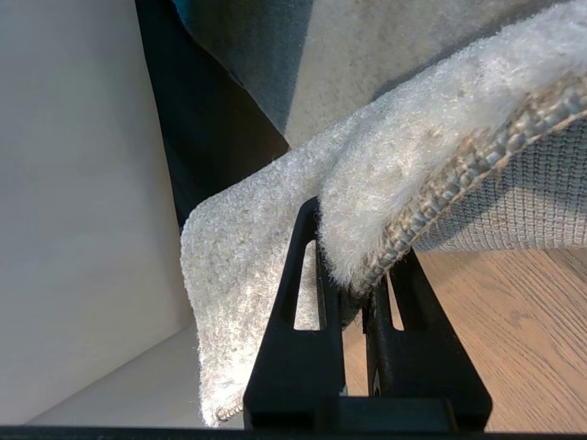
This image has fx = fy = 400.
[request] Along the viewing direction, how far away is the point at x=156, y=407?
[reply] 65.0 cm.
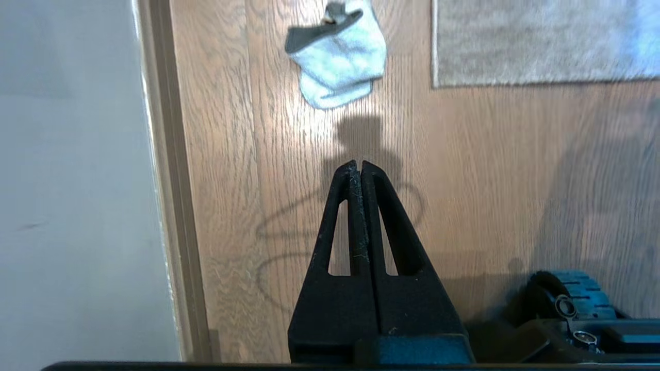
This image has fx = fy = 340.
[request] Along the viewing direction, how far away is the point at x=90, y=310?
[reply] 36.6 cm.
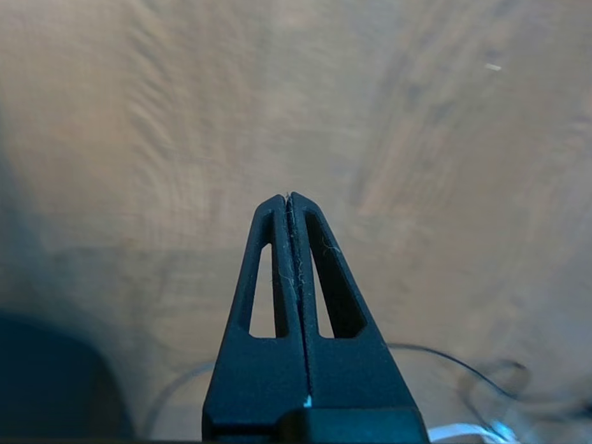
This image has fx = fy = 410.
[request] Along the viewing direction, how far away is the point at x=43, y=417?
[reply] 35.5 cm.
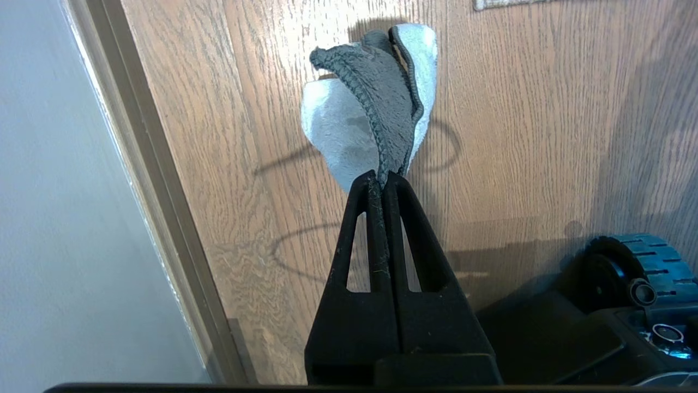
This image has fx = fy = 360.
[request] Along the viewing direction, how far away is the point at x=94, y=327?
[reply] 35.3 cm.
